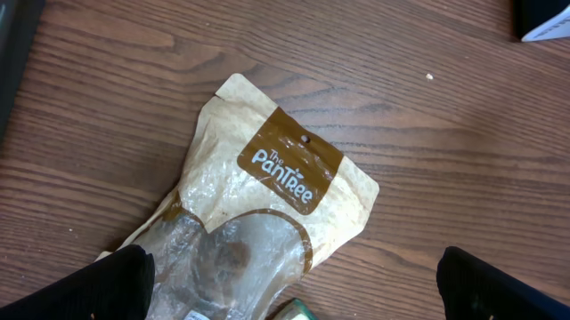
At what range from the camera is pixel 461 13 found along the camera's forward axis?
0.842 feet

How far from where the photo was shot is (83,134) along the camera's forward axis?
0.712ft

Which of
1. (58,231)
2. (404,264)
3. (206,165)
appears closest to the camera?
(206,165)

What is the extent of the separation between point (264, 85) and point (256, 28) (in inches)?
1.81

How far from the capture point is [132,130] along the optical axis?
0.728ft

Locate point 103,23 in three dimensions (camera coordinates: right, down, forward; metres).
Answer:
(-0.138, -0.104, 0.216)

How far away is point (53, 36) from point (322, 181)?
0.746ft

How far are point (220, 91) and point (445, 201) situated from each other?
22.0cm

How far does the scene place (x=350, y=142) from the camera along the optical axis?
0.810 ft

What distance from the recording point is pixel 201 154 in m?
0.201

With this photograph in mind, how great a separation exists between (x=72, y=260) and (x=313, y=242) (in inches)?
7.29

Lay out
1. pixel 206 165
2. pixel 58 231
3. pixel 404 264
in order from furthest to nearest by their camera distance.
pixel 404 264
pixel 58 231
pixel 206 165

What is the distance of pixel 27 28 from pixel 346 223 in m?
0.265

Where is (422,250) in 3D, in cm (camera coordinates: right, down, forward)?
(12.4, 8.2, 26.2)

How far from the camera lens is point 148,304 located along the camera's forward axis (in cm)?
9.6

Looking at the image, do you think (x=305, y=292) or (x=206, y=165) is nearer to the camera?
(x=206, y=165)

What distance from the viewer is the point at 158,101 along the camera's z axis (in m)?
0.223

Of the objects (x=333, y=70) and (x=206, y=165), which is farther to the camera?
(x=333, y=70)

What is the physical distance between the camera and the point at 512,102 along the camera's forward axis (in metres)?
0.268

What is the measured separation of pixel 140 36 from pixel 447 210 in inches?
11.75

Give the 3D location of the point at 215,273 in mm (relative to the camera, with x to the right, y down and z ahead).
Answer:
(-50, 80, 204)

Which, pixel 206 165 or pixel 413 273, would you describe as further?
pixel 413 273

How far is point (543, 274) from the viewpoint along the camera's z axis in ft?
0.925
